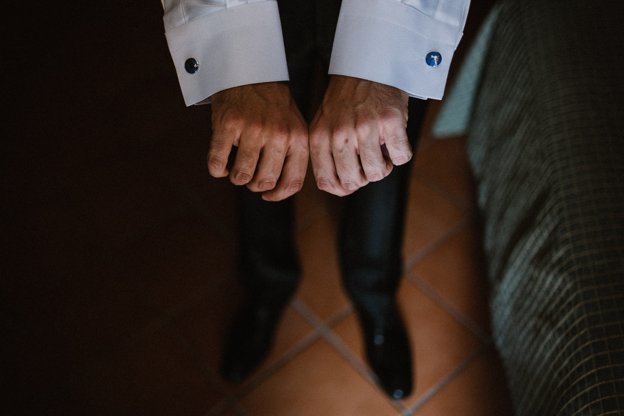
What does the black dress shoe located at (389, 352) measure across? [feet]
=> approximately 0.3 ft
Looking at this photo, what's the depth of the black dress shoe located at (389, 352)? [feet]
=> approximately 4.7 ft
